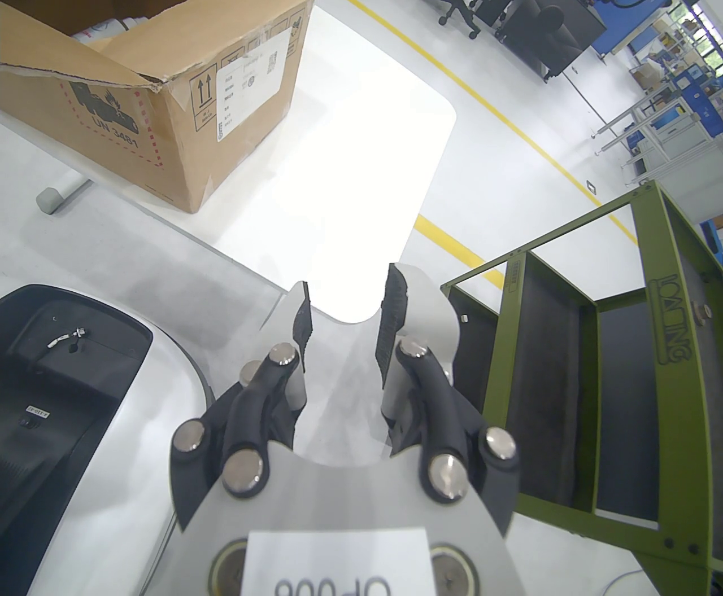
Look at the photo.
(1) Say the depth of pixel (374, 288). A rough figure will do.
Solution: approximately 37cm
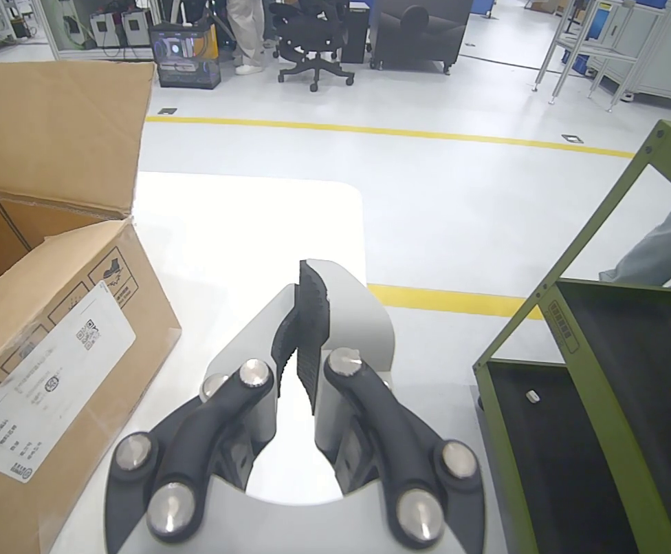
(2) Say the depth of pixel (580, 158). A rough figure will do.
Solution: approximately 212cm
